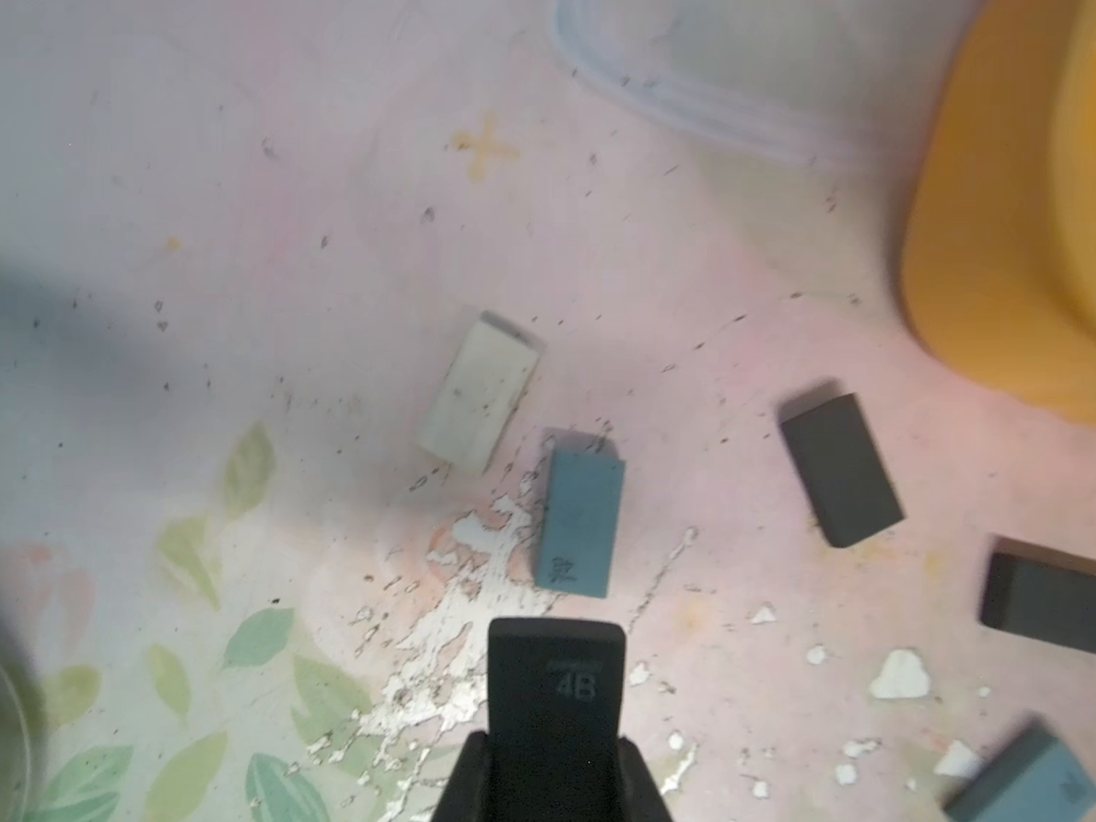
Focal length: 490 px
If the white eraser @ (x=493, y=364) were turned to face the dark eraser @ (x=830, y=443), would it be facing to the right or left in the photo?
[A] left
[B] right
B
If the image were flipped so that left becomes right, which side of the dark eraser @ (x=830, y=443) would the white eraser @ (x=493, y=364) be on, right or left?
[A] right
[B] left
A
